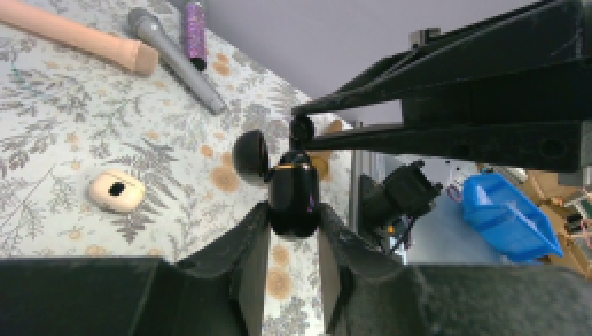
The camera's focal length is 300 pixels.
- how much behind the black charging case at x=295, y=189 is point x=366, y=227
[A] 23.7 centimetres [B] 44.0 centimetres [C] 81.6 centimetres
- B
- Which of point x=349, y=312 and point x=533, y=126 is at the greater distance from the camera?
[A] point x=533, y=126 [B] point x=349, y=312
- A
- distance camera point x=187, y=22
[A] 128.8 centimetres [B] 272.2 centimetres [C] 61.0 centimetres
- C
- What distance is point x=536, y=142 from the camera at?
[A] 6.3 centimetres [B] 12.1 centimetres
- B
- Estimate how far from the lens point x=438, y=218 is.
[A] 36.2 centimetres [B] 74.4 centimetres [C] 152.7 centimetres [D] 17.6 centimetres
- B
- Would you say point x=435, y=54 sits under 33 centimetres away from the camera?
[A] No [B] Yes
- B
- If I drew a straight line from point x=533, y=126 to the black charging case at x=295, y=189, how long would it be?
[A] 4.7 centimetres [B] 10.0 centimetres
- B
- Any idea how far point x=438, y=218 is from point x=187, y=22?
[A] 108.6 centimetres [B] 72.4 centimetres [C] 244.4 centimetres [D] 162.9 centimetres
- B
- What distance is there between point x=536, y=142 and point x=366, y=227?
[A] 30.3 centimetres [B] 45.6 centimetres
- B
